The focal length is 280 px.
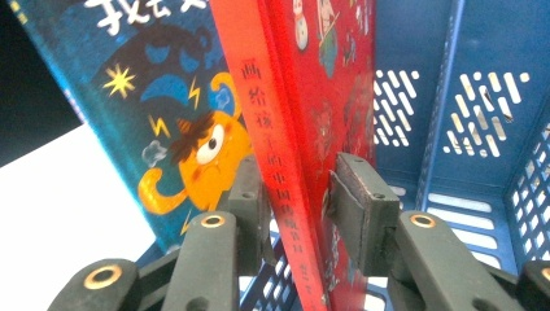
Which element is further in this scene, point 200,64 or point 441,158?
point 441,158

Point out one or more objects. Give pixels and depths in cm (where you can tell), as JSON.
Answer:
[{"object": "blue picture book", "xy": [156, 110], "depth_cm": 17.5}, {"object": "red book", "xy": [305, 130]}]

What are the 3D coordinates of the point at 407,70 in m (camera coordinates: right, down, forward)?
(0.126, -0.080, 0.265)

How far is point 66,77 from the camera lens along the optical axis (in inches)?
5.23

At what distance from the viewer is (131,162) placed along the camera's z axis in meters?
0.167

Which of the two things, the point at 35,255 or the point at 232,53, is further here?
the point at 35,255

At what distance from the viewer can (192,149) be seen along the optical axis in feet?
0.670

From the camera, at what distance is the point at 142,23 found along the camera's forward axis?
0.159 m

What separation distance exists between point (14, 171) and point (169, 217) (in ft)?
1.609

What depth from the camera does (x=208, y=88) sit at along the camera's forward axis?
0.683 ft

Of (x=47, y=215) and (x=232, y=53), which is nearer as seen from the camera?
(x=232, y=53)

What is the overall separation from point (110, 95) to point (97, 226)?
270mm

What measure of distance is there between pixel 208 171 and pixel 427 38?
8.59 inches

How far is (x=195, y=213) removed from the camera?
21.6cm

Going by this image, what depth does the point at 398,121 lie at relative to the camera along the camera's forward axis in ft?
0.976

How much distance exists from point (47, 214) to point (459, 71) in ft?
1.708

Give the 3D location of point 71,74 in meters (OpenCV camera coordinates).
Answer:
(-0.097, -0.039, 0.134)

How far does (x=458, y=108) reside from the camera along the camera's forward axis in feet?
0.868
